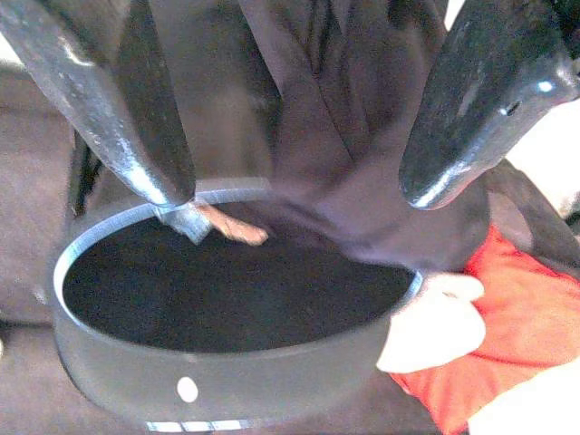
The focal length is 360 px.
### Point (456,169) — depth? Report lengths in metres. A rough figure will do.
Roughly 0.08 m from the viewpoint.

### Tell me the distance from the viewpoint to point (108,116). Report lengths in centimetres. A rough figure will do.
Depth: 6 cm.

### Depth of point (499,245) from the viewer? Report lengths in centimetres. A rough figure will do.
Its depth is about 74 cm.

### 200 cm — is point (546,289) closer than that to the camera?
yes

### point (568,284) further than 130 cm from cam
no

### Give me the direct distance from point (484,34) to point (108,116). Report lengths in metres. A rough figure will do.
Looks like 0.07 m.

